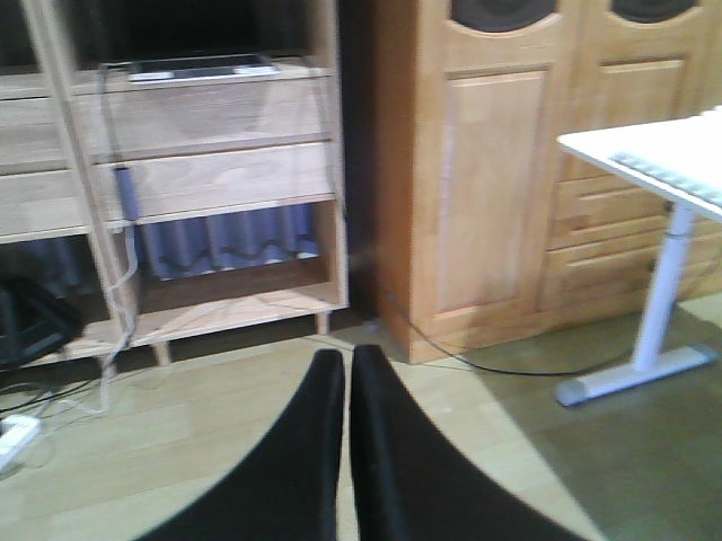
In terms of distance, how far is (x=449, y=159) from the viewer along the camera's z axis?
4.165ft

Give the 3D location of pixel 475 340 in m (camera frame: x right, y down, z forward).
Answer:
(0.354, 0.260, 1.567)

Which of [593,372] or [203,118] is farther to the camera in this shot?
[593,372]

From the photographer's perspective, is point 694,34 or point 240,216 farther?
point 240,216

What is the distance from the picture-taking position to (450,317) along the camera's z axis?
150.0cm

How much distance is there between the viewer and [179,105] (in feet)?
3.989

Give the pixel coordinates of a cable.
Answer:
[474, 363]

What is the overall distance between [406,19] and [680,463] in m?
1.112

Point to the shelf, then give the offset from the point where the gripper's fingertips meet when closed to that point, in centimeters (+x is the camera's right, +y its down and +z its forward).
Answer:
(213,179), offset (-31.9, -19.2, 119.3)

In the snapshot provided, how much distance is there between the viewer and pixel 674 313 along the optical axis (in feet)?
5.628

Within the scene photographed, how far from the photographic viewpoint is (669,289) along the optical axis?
1312 millimetres

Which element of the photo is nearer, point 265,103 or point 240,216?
point 265,103

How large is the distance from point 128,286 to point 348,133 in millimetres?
727

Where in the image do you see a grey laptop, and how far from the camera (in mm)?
(191, 71), 1220 mm

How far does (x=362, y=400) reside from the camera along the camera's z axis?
96mm

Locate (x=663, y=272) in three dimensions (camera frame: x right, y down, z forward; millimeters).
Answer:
(724, 55, 1295)

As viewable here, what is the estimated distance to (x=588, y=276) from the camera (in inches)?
62.46

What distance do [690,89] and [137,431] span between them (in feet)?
5.253

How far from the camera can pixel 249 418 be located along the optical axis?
4.474 feet

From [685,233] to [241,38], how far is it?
1114 mm
